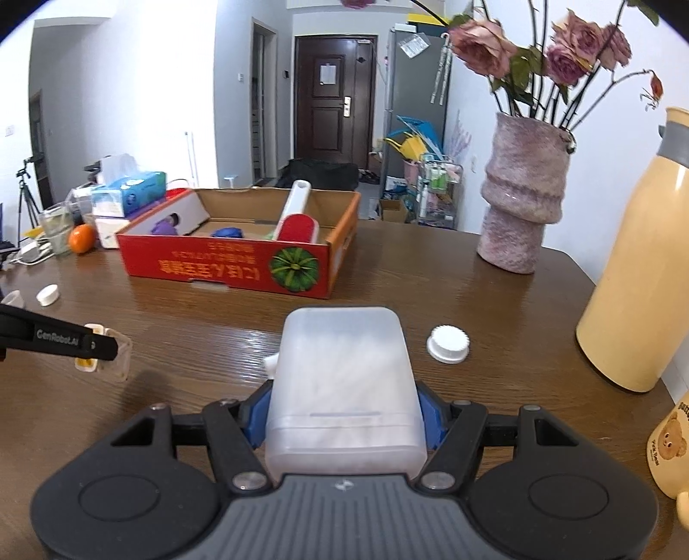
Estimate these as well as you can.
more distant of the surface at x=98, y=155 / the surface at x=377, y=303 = surface at x=98, y=155
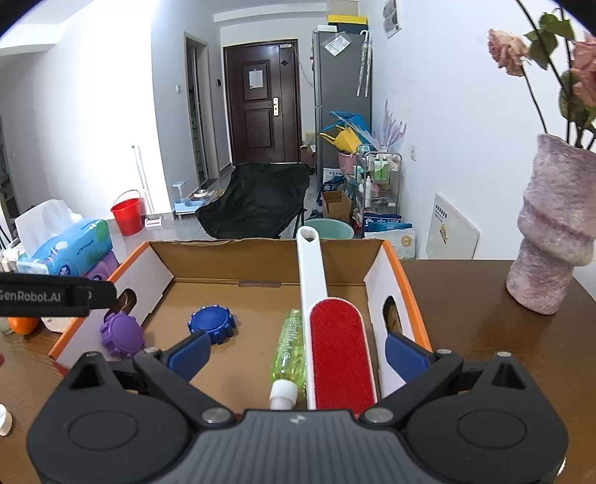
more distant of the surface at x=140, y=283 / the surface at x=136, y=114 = surface at x=136, y=114
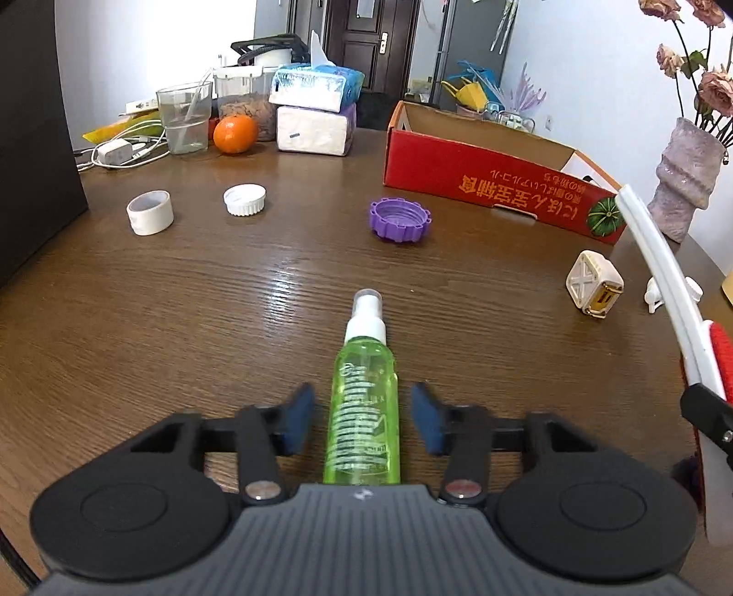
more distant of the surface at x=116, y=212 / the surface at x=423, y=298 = surface at x=116, y=212
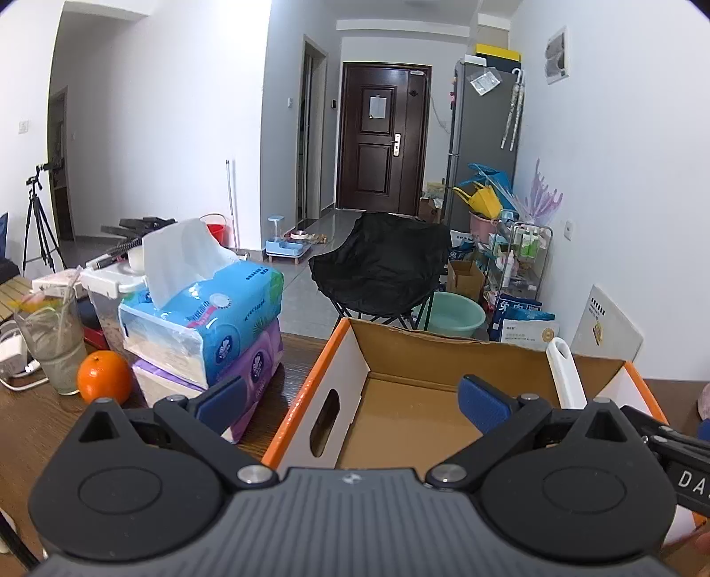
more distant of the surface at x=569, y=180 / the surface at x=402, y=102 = surface at x=402, y=102
